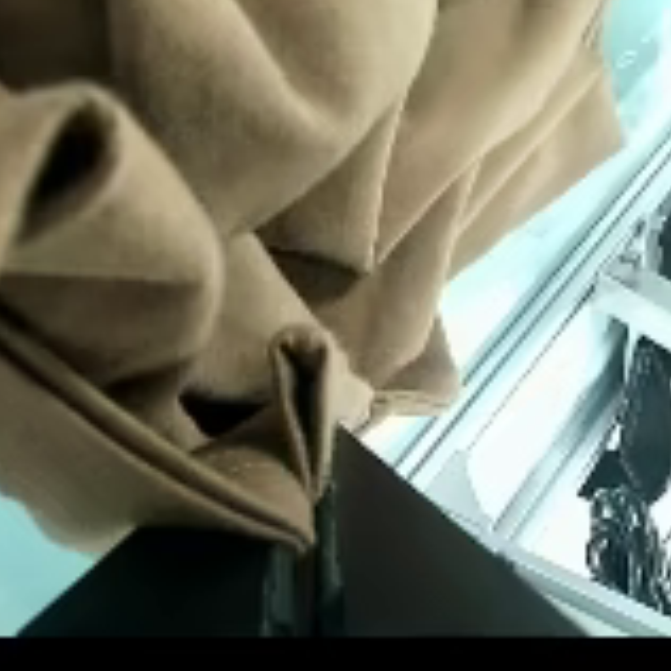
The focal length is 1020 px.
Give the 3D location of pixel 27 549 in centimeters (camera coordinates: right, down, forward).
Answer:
(-7.1, 5.0, 23.7)

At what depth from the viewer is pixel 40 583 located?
24.5cm

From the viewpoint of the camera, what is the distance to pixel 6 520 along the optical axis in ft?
0.749

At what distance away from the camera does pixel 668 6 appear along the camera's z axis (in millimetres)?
469

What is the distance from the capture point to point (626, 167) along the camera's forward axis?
1.633ft

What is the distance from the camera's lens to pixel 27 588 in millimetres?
241

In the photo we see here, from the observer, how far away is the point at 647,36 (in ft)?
1.508

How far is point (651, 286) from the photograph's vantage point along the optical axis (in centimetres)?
53.8

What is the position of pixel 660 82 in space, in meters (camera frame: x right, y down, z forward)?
(0.158, -0.123, 0.496)

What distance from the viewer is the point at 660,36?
0.474 meters

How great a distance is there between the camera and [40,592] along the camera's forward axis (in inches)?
9.66
